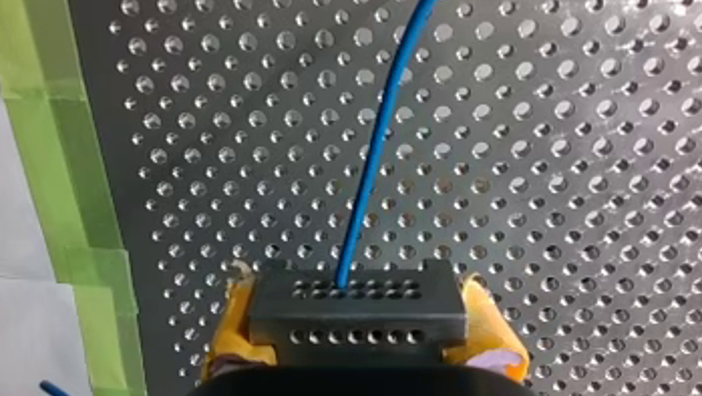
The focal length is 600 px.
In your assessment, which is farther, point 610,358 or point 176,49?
point 610,358

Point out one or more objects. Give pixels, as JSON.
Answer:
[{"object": "blue cable", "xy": [375, 153]}, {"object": "dark grey connector", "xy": [357, 310]}]

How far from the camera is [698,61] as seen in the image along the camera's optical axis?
0.297 m

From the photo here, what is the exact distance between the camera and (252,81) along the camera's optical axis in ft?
1.067

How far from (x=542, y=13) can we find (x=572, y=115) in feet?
0.174

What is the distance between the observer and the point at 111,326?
393 millimetres

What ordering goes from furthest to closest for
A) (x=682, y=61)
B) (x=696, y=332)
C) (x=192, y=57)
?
(x=696, y=332) > (x=192, y=57) > (x=682, y=61)

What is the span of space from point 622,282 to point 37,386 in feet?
1.291

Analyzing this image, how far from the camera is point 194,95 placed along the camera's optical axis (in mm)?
329

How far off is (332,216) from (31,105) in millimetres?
180

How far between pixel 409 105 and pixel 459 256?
92mm

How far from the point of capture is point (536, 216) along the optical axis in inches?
13.03

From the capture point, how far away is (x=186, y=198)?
0.352 metres

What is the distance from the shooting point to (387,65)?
310 millimetres

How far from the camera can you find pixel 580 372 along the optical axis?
36.6 centimetres

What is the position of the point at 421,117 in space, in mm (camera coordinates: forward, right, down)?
(318, 37, -42)

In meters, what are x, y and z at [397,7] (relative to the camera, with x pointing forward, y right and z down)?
(0.301, 0.023, -0.093)

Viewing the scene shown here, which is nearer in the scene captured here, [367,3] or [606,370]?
[367,3]
